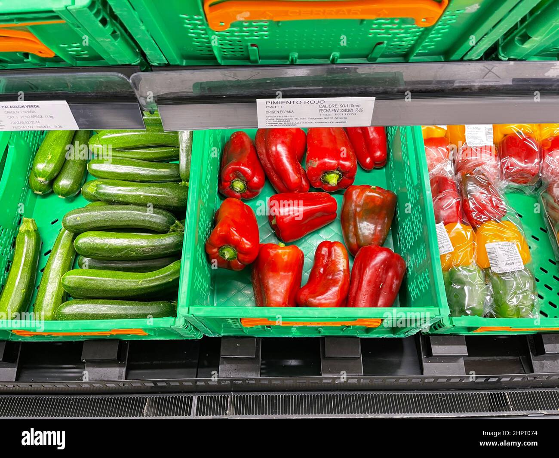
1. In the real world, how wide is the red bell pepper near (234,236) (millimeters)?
The red bell pepper near (234,236): about 80mm.
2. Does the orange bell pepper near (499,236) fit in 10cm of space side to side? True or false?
True
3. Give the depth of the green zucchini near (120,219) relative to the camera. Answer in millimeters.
The camera is 878mm from the green zucchini near (120,219).
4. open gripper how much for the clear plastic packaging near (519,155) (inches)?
3.0in wide.
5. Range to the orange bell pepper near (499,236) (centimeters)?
85.5cm from the camera.
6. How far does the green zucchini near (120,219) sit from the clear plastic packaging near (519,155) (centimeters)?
70.2cm
